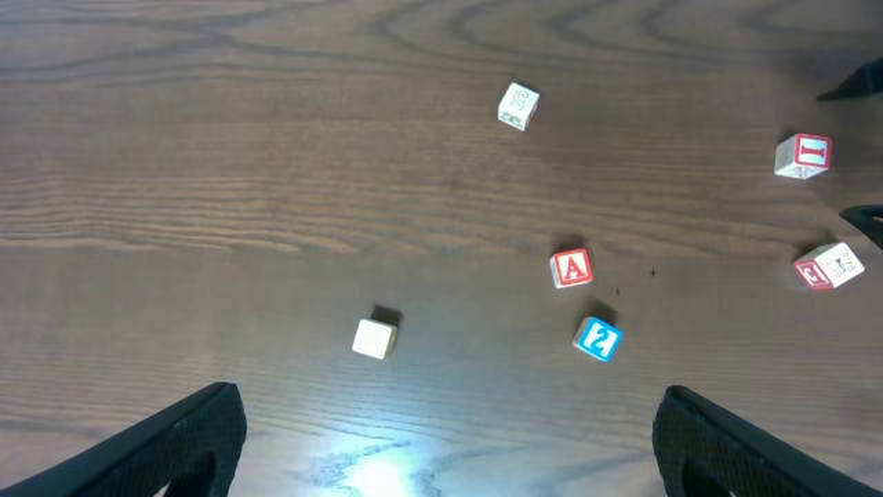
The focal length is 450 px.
Sideways adjustment for the numbered block at pixel <829, 267>?
A. 335 mm to the right B. 335 mm to the left
A

Sideways adjustment for the pale block at pixel <375, 333>?
A. 64 mm to the right B. 64 mm to the left
B

How far is the numbered block at pixel <829, 267> beyond where the jaws currently end, along the gripper axis?
A. 123 mm B. 182 mm C. 270 mm
C

How far does the hand have to reach forward to get level with the pale block at pixel <375, 333>?
A. 267 mm B. 128 mm C. 557 mm D. 1161 mm
A

